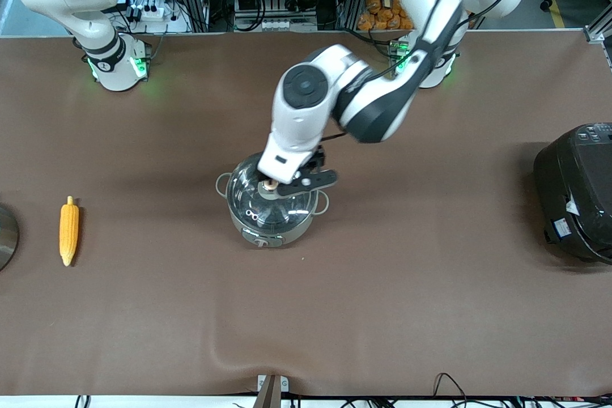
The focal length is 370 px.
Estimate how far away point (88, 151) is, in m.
1.21
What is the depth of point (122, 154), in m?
1.20
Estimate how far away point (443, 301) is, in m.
1.02
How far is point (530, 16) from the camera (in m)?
2.39
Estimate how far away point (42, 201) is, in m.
1.15
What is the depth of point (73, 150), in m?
1.21
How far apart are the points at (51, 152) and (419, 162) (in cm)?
117.0
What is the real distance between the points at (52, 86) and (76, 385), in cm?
96.9
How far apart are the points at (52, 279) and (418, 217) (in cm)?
107.3
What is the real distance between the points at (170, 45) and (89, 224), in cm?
69.8
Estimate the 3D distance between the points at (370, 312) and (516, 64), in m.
1.01
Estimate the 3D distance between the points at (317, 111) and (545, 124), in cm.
108.0
